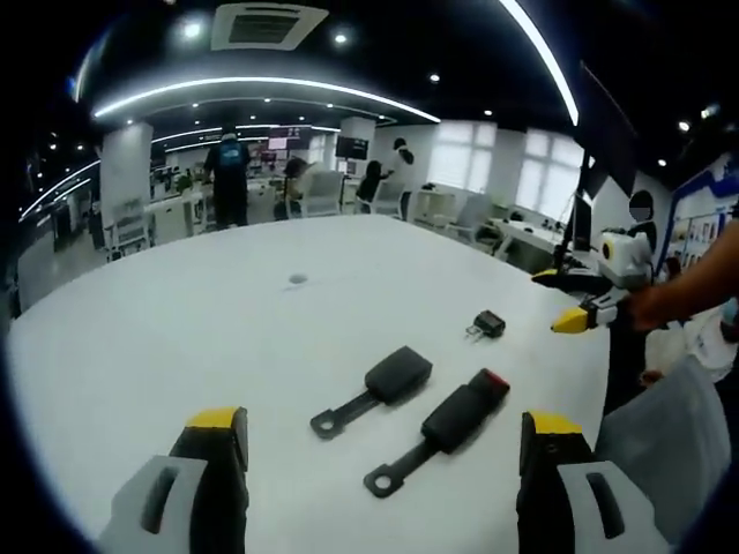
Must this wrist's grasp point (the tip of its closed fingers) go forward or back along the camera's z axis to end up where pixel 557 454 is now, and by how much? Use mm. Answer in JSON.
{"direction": "back", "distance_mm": 58}

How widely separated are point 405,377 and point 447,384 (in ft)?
0.216

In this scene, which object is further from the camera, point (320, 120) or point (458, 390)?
point (320, 120)

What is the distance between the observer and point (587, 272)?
0.273m

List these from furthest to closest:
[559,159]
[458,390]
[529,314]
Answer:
[559,159] → [529,314] → [458,390]

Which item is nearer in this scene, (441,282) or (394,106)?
(441,282)

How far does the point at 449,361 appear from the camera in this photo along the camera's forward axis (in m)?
0.334

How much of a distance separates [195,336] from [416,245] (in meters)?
0.702

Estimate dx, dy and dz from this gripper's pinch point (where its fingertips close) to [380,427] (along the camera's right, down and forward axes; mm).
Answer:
(-2, 79, 117)

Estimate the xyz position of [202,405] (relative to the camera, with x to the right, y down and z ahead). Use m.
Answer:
(-0.202, 0.124, 0.206)

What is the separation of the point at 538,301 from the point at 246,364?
0.662 metres

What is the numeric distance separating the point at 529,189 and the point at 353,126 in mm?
4483

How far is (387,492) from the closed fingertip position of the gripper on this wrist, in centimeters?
12.5

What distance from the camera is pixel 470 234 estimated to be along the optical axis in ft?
9.447

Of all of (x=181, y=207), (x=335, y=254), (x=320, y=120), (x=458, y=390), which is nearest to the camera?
(x=458, y=390)

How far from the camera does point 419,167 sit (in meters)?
5.389

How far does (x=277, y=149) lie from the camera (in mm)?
3189

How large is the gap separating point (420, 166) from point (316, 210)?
4.070 meters

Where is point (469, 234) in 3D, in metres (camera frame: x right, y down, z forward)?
(1.146, -0.791, 2.895)

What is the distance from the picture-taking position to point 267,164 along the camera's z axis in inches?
136.92

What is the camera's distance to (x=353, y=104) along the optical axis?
4331mm

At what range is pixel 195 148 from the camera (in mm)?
3751

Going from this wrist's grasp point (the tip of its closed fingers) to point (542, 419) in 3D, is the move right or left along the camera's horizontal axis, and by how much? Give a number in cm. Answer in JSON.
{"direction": "right", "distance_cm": 7.2}

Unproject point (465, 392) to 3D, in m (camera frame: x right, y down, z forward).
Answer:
(0.096, 0.106, 0.246)

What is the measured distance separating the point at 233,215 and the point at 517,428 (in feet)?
8.830

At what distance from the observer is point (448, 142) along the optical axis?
15.407 feet

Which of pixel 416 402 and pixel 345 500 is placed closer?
pixel 345 500
